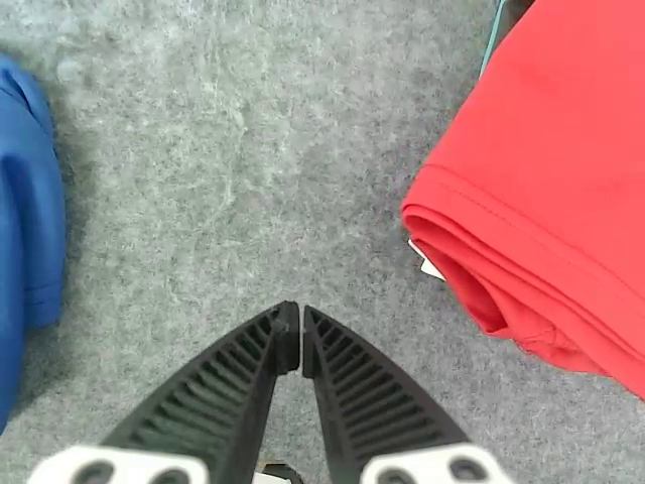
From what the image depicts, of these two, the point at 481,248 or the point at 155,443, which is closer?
the point at 155,443

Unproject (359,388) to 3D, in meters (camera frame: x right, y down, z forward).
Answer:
(0.006, 0.032, 0.098)

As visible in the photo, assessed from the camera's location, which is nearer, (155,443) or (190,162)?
(155,443)

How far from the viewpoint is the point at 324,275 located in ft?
0.748

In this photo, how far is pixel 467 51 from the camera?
0.236 metres

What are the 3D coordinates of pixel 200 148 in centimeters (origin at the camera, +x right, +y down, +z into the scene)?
(-6.4, -4.5, 22.1)

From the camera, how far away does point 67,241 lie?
0.702 feet

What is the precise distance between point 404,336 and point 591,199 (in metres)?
0.109

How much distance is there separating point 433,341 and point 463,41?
156mm

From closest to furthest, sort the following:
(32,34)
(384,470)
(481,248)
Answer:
1. (384,470)
2. (481,248)
3. (32,34)

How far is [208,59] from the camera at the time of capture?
22.1cm

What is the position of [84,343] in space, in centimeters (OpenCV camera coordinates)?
(-11.7, 4.8, 21.5)

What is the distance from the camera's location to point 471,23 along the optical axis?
23.6cm

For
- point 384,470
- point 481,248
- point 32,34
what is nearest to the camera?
point 384,470

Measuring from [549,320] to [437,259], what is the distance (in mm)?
44

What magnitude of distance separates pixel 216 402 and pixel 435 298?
16.3 cm

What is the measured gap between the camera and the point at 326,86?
22.8cm

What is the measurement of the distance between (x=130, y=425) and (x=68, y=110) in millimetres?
182

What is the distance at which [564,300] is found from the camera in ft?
0.516

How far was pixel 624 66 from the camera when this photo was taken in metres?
0.171

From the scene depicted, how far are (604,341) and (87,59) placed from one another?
0.250 metres

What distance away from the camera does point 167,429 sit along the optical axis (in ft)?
0.275

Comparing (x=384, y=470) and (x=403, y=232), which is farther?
(x=403, y=232)
